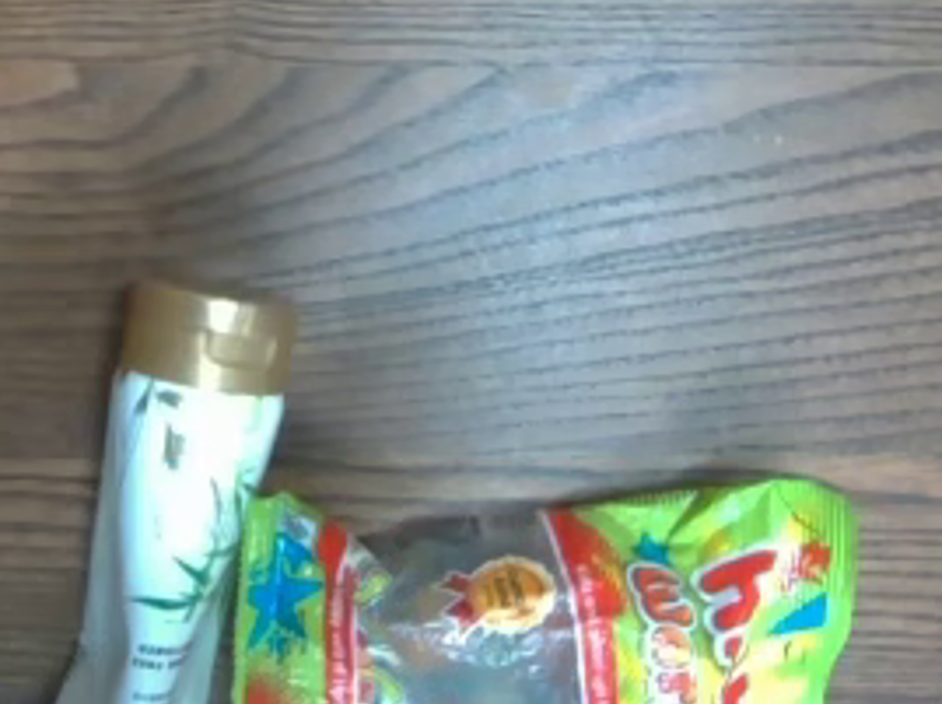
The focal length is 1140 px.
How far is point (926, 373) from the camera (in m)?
0.353
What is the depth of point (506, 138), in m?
0.356
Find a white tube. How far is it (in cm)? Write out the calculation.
Pixel: (194, 418)
Endpoints: (92, 550), (229, 581)
Size in the image = sqrt((229 - 92)**2 + (581 - 550)**2) = 140 px
True size ~ 3.9 cm
Distance from the camera = focal length * true size / size in the image = 1140 * 3.9 / 140 = 31.8 cm
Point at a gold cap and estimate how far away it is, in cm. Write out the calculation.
Pixel: (211, 334)
Endpoints: (128, 328), (291, 348)
Size in the image = sqrt((291 - 128)**2 + (348 - 328)**2) = 164 px
True size ~ 4.5 cm
Distance from the camera = focal length * true size / size in the image = 1140 * 4.5 / 164 = 31.3 cm
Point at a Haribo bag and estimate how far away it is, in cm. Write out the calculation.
Pixel: (537, 667)
Endpoints: (236, 651), (838, 651)
Size in the image = 838 - 236 = 602 px
True size ~ 17.2 cm
Distance from the camera = focal length * true size / size in the image = 1140 * 17.2 / 602 = 32.6 cm
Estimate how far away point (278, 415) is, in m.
0.318
